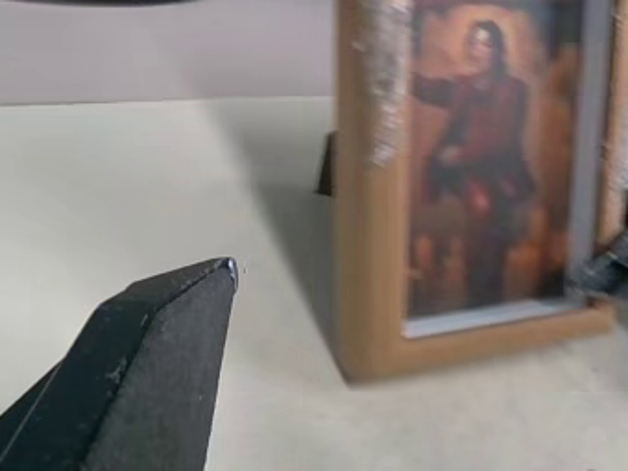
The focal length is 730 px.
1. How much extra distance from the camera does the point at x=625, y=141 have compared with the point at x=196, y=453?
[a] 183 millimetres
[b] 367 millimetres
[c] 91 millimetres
a
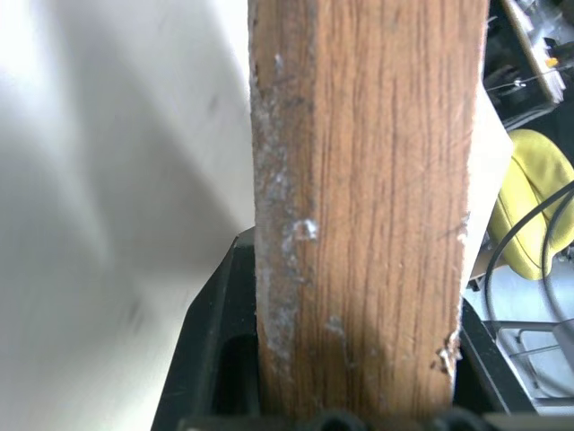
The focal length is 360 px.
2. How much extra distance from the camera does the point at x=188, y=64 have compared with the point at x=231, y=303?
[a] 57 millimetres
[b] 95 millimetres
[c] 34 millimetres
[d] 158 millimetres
b
